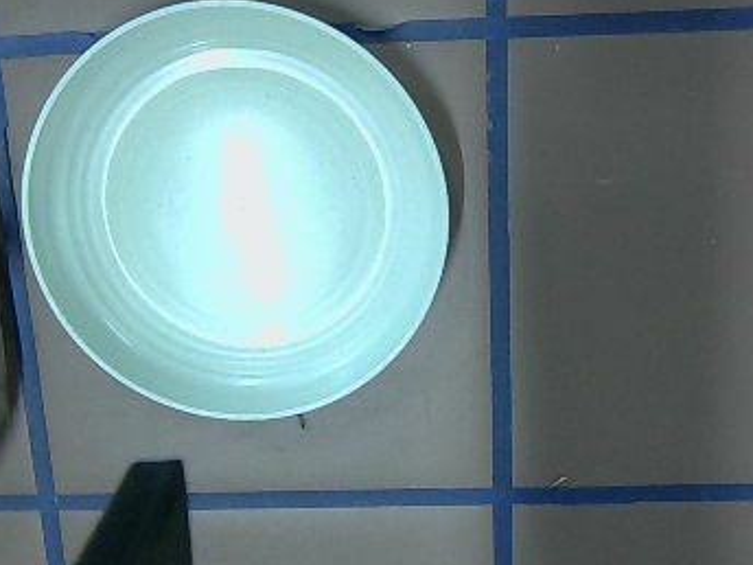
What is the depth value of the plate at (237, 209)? 19.1in
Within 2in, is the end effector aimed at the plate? no
